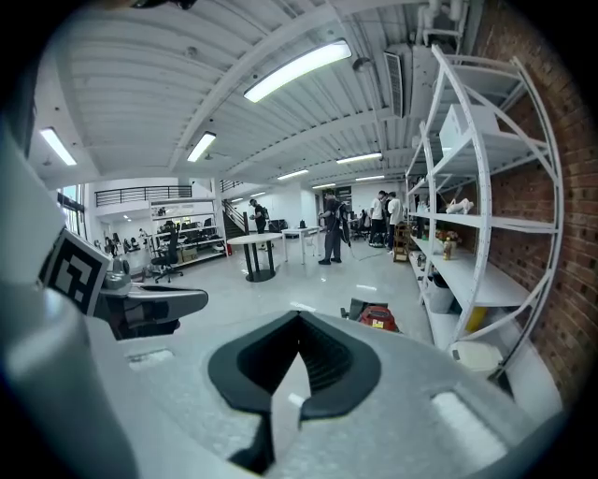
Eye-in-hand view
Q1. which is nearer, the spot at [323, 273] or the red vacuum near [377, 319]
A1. The red vacuum near [377, 319].

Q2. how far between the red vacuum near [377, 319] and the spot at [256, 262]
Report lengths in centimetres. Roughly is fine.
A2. 240 cm.

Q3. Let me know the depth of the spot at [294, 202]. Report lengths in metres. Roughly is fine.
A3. 5.08 m.

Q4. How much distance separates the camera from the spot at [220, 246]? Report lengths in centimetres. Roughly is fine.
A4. 406 cm.

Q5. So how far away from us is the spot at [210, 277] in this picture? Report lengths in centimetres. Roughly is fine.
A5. 256 cm.

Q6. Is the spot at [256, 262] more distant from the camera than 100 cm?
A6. Yes.

